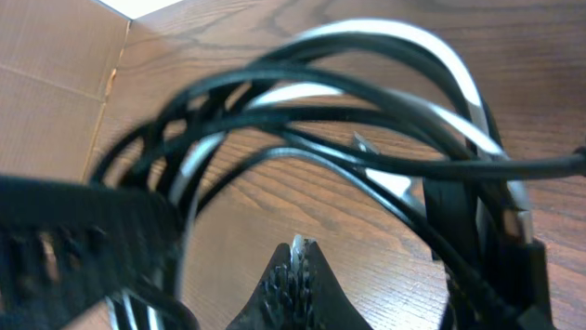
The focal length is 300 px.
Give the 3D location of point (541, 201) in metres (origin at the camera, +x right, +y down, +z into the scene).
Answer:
(0.171, 0.025, 0.207)

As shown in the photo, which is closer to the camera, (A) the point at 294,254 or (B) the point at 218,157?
(A) the point at 294,254

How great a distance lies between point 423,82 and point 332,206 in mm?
144

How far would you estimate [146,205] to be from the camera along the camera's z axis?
0.235 ft

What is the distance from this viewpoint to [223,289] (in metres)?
0.368

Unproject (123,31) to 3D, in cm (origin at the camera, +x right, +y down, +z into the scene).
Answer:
(-42.2, -33.2, 73.3)

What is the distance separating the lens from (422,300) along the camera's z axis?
23.9 cm

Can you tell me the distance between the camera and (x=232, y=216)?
384 mm

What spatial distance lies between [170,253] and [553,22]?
0.298m

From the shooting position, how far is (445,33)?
0.270m

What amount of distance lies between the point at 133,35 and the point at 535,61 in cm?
78.6

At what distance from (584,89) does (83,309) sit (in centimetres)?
29.4

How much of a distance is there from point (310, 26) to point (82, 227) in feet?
1.195

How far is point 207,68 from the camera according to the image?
1.609ft

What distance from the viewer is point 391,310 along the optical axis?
25.1cm

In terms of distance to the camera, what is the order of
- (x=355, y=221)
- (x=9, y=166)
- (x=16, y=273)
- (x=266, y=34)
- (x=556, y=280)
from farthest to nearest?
(x=9, y=166) > (x=266, y=34) > (x=355, y=221) > (x=556, y=280) > (x=16, y=273)

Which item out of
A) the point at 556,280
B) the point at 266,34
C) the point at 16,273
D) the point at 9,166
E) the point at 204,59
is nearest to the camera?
the point at 16,273

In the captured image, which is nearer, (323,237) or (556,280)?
(556,280)

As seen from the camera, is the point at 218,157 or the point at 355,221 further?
the point at 218,157

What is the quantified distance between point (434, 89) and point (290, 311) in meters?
0.260

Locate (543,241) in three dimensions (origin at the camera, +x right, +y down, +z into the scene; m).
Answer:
(0.168, 0.051, 0.203)

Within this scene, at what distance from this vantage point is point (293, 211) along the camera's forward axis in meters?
0.330

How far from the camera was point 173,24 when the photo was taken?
599 millimetres
